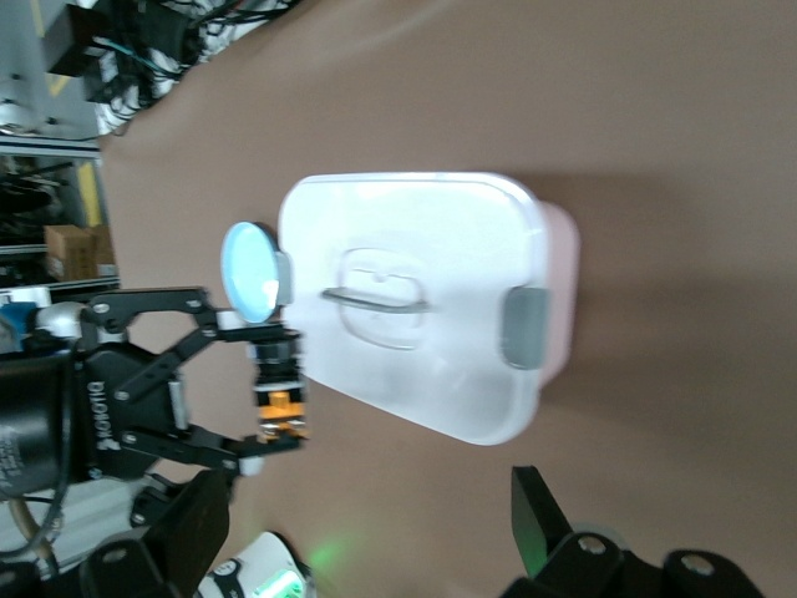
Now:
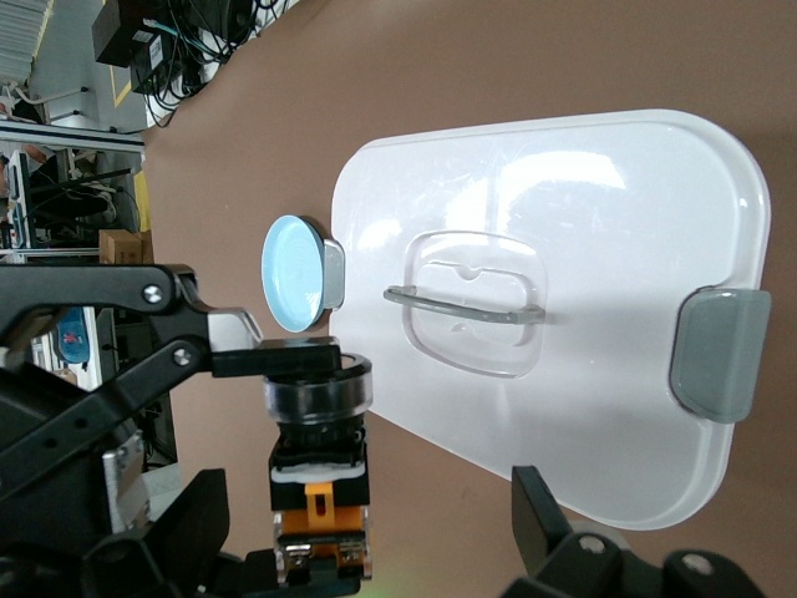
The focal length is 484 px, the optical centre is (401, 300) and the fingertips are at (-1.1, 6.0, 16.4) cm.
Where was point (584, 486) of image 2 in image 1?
[453, 419]
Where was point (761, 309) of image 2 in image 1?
[545, 301]
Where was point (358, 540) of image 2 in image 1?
[301, 420]
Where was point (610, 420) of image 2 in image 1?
[467, 375]
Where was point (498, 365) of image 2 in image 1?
[401, 342]
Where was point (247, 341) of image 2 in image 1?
[239, 324]
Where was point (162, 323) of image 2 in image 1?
[195, 317]
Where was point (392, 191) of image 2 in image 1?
[327, 216]
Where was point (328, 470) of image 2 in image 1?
[283, 384]
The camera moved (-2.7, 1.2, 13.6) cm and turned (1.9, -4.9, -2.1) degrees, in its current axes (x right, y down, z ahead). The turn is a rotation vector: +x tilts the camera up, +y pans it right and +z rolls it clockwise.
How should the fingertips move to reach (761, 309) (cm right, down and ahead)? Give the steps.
In image 1: (545, 301)
Lens distortion: small
With the camera's turn undone = (545, 301) rotated by (-1.9, 4.9, 2.1) degrees = (591, 324)
Shift in x = 591 - 761 = -170 px
Pixels from centre = 591 - 401 = 190 px
Depth = (focal length * move right - pixels from centre * move ahead) / shift = (484 * (-2.7) - 190 * 13.6) / (-170) = (-1306.8 - 2584) / (-170) = -3890.8 / (-170) = 22.9 cm
Right of the camera: about 17.3 cm
Down from the camera: about 0.4 cm
From the fingertips = (right, down, depth) - fingertips = (17.3, 0.4, 22.9) - (-1.1, 6.0, 16.4) = (18.4, -5.6, 6.5) cm
Is that point where the fingertips would close? no
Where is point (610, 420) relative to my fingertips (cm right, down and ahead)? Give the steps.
In image 1: (467, 375)
Lens distortion: small
With the camera's turn undone = (467, 375) rotated by (-1.9, 4.9, 2.1) degrees = (507, 396)
Shift in x = 507 - 610 = -103 px
Pixels from centre = 507 - 401 = 106 px
Depth = (focal length * move right - pixels from centre * move ahead) / shift = (484 * (-2.7) - 106 * 13.6) / (-103) = (-1306.8 - 1441.6) / (-103) = -2748.4 / (-103) = 26.7 cm
Right of the camera: about 11.7 cm
Down from the camera: about 6.7 cm
From the fingertips = (right, down, depth) - fingertips = (11.7, 6.7, 26.7) - (-1.1, 6.0, 16.4) = (12.8, 0.7, 10.3) cm
Is that point where the fingertips would close? no
